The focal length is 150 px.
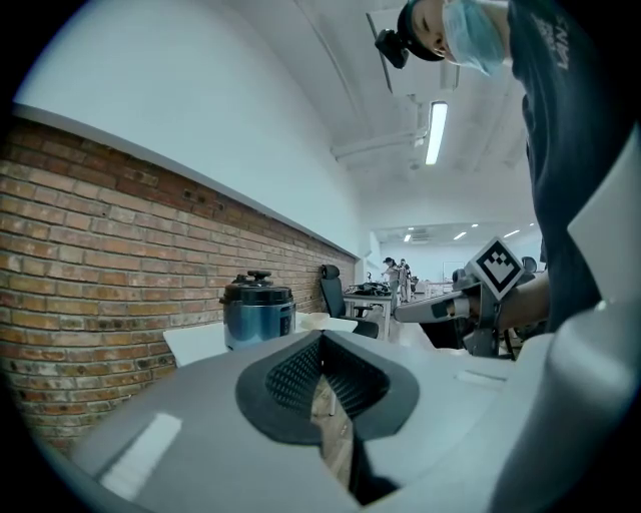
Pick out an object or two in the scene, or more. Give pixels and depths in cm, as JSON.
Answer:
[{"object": "rice cooker", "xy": [258, 314], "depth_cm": 40.8}]

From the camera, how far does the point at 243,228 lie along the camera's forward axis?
87.1 cm

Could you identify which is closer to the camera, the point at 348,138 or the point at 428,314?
the point at 428,314

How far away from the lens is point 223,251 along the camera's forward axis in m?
0.744

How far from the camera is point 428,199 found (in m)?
2.852

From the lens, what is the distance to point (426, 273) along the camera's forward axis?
500.0 cm

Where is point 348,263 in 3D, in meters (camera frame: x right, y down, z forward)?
(0.528, 0.149, 2.848)

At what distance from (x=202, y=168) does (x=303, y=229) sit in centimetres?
90.6

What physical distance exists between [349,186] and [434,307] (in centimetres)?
294.6

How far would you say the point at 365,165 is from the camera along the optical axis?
2.694 metres

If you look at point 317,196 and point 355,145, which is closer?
point 317,196

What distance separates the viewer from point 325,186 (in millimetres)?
1683

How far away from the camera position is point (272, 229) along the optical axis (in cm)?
110.3

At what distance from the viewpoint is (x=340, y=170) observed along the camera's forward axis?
7.510 feet

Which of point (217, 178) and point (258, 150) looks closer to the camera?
point (217, 178)

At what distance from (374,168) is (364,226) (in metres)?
1.328

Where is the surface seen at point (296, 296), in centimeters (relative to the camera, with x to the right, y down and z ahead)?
(-21.2, 37.1, 133.2)

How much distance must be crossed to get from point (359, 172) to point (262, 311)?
130.87 inches
